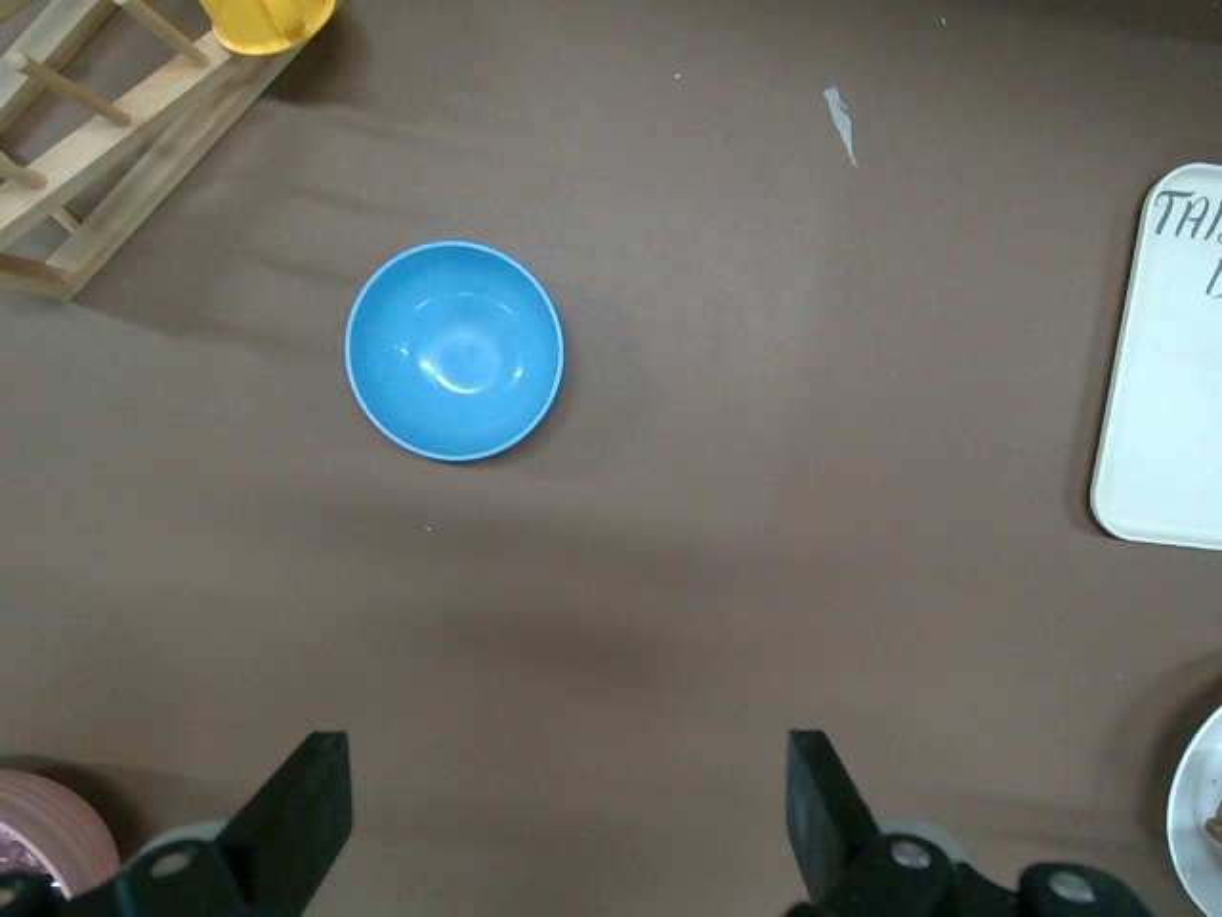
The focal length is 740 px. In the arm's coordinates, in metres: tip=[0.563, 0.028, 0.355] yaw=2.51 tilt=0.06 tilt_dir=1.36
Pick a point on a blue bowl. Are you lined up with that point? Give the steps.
Blue bowl: pixel (455, 342)
Going straight down, the gripper lands at: (591, 485)
Gap right in the picture ~ -0.088 m
Gap up in the picture ~ 0.099 m
Picture right, in the arm's axes = (cos(yaw), sin(yaw)) = (cos(2.51), sin(2.51)) = (-0.807, 0.590)
Picture up, in the arm's axes = (-sin(yaw), cos(yaw)) = (-0.590, -0.807)
Move = gap right * picture right + gap up * picture up = -0.088 * (-0.807, 0.590) + 0.099 * (-0.590, -0.807) = (0.013, -0.132) m
Goal = tip + move = (0.563, 0.028) + (0.013, -0.132) = (0.576, -0.104) m
Length of the move = sqrt(0.013**2 + (-0.132)**2) = 0.133 m
Lined up (within 0.02 m)? 0.133 >= 0.02, so no
